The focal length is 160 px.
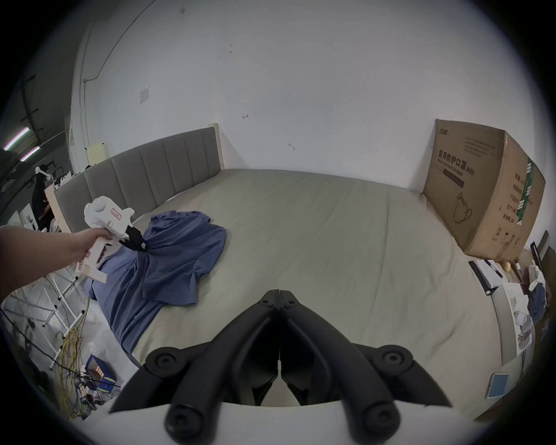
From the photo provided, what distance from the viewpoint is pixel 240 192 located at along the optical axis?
809 millimetres

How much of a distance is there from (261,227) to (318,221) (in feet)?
0.654

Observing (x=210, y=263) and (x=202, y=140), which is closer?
(x=210, y=263)

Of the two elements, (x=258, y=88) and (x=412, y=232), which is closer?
(x=412, y=232)

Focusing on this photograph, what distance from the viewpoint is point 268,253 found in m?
0.443

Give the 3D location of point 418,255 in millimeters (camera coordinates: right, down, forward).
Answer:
(435, 102, 384)

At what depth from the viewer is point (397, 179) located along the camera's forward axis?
2.799 feet

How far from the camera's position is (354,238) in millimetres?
473

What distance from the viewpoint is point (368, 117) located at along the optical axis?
73.4cm

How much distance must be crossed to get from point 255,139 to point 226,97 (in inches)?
16.08

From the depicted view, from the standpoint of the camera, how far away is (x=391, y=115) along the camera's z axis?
26.26 inches

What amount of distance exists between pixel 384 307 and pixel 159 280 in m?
0.531

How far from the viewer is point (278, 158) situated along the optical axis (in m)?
1.096

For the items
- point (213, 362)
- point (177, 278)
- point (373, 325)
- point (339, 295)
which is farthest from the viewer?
point (177, 278)

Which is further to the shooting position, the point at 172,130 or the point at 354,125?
the point at 172,130

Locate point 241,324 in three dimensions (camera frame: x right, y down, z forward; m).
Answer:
(-0.018, 0.050, 0.070)

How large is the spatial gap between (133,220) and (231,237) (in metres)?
0.616

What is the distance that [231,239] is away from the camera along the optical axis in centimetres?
49.8

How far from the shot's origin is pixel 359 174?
3.096ft

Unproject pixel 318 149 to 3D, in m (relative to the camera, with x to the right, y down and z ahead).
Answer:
(0.258, -0.466, 0.961)

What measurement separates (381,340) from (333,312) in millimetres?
120

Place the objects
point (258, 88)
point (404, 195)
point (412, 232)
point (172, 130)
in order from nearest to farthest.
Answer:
point (412, 232), point (404, 195), point (258, 88), point (172, 130)

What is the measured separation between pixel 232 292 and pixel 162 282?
0.622ft
